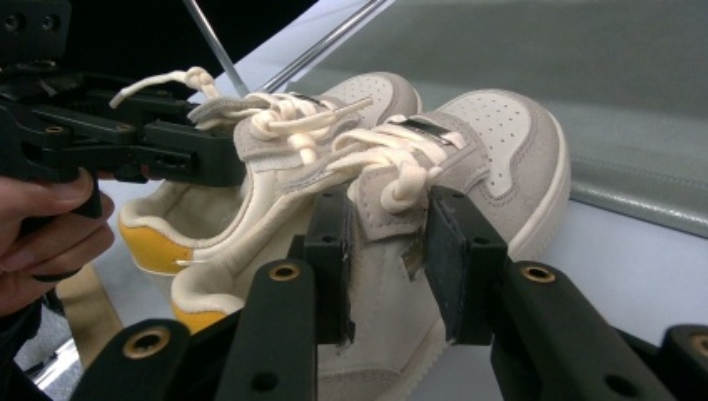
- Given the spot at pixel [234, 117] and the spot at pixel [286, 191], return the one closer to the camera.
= spot at pixel [286, 191]
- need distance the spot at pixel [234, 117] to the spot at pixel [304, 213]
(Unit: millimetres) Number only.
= 80
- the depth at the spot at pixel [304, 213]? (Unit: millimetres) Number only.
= 122
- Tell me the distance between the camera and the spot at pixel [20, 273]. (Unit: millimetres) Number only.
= 198
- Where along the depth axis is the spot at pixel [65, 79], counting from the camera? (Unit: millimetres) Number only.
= 177
